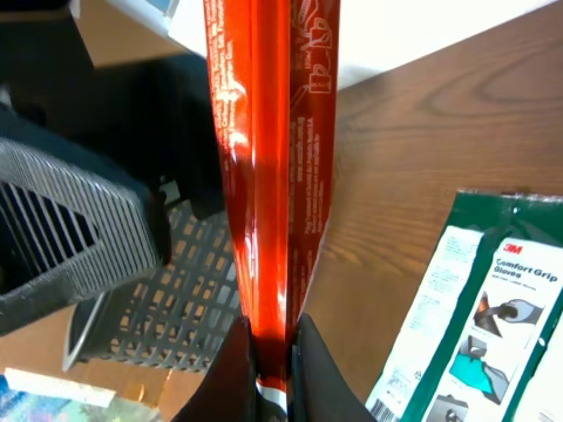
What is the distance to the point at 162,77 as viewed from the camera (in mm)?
142

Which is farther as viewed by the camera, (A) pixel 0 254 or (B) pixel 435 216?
(B) pixel 435 216

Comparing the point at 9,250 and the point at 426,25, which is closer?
the point at 9,250

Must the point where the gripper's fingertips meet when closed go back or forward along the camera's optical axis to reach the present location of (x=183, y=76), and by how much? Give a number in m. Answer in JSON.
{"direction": "forward", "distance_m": 0.041}

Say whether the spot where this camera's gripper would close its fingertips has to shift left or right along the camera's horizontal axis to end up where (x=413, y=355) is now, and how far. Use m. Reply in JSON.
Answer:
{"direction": "right", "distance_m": 0.136}

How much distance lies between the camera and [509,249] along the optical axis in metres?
0.348

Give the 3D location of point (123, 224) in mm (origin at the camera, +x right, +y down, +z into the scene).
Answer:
(-29, 2, 68)

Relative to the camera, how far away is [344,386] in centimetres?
6.2

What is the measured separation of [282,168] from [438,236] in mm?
407

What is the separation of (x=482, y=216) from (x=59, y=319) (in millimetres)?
835

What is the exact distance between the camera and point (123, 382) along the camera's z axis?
88.4 cm

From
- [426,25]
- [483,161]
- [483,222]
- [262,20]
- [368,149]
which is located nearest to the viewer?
[262,20]

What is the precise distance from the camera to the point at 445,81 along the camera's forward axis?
54.0 cm

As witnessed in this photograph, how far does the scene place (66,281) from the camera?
0.085 meters

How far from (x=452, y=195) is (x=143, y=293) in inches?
15.81

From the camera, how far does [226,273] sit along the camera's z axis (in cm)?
55.4

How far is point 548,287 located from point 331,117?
1.026 ft

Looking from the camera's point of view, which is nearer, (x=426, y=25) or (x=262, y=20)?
(x=262, y=20)

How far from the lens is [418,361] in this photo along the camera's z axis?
0.376m

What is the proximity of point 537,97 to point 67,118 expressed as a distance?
1.486ft

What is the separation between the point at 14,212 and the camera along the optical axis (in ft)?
0.291

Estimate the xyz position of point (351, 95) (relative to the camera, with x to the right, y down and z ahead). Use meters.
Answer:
(0.138, -0.229, 0.758)

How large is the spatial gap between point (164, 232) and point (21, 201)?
4.4cm

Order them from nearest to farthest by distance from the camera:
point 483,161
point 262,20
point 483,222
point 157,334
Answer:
point 262,20 → point 483,222 → point 483,161 → point 157,334

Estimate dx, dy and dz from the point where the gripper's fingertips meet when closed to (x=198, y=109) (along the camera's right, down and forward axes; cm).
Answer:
(-2.7, -7.2, 4.6)

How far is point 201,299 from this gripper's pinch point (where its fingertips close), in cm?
46.6

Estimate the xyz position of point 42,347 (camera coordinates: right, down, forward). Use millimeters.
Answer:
(-513, 294, 793)
